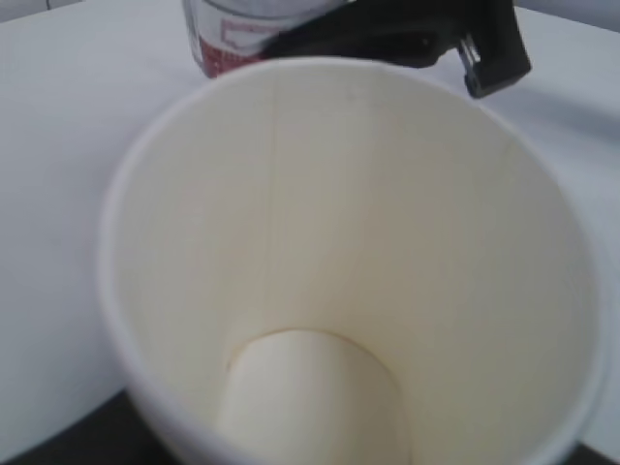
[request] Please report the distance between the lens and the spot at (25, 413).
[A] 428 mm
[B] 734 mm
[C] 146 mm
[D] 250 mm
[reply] C
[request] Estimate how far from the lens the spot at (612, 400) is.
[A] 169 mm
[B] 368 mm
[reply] A
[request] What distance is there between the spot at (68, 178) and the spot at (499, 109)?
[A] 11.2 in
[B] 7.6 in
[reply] A
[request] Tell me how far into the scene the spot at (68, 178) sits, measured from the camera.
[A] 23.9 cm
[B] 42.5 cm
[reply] A
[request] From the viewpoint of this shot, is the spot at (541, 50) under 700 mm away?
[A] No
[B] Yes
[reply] B
